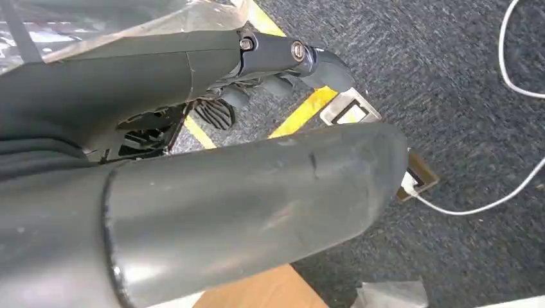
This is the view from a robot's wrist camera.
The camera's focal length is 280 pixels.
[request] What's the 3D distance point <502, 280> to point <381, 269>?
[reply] 0.322 m
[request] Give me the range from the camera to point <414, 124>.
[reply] 0.691 m
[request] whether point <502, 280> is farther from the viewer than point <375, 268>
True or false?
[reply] false
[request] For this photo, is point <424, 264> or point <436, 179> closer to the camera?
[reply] point <436, 179>
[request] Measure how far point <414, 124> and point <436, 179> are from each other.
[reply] 0.163 m
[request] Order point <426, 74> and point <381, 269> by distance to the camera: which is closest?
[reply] point <426, 74>
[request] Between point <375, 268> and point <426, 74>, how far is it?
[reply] 0.649 m
